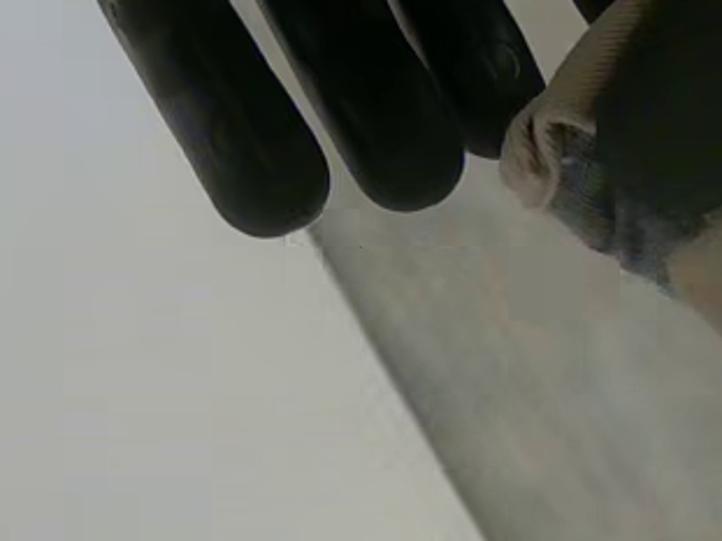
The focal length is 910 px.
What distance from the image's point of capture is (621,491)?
0.622 meters

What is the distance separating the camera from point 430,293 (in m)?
0.644

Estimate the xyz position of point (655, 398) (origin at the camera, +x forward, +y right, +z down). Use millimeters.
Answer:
(601, 200, 87)

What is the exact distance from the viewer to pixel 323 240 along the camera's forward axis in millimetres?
666

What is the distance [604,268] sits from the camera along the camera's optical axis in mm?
595

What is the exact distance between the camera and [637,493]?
618 mm

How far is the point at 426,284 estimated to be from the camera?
0.644 metres

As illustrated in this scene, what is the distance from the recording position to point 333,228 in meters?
0.663

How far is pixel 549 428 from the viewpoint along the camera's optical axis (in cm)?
63.2

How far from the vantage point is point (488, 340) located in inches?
25.02

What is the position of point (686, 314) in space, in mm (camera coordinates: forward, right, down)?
(584, 215, 30)
